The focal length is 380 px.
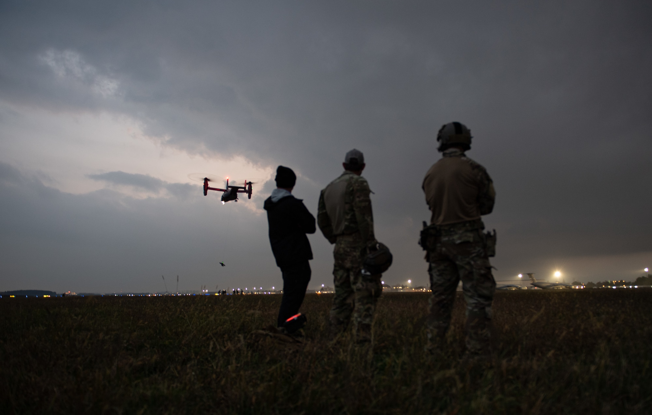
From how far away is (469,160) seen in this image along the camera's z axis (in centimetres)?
426

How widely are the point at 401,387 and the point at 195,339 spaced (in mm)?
3653

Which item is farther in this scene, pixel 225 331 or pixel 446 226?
pixel 225 331

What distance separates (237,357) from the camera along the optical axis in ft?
16.0

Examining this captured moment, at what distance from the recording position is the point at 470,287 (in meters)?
3.98

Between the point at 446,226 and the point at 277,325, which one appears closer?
the point at 446,226

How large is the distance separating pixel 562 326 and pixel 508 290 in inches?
827

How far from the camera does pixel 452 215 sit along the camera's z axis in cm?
418

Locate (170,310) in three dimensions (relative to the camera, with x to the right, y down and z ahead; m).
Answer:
(-3.84, 2.55, 9.34)

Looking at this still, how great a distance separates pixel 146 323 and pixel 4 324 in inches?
119

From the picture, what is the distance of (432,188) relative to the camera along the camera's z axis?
445 centimetres

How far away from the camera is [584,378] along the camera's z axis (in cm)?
322

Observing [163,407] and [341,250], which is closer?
[163,407]

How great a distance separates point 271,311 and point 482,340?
20.7 ft

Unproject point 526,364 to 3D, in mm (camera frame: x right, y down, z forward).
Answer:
(1871, 1470, 3521)

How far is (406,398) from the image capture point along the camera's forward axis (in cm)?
312

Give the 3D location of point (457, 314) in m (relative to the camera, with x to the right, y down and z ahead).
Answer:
(2.50, 2.02, 7.16)

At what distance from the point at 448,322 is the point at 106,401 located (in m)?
3.43

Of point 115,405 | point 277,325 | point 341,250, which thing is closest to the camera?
point 115,405

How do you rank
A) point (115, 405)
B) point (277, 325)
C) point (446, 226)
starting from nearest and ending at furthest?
point (115, 405), point (446, 226), point (277, 325)

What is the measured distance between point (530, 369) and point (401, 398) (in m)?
1.39

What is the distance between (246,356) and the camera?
14.8ft

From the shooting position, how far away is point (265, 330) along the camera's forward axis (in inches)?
201
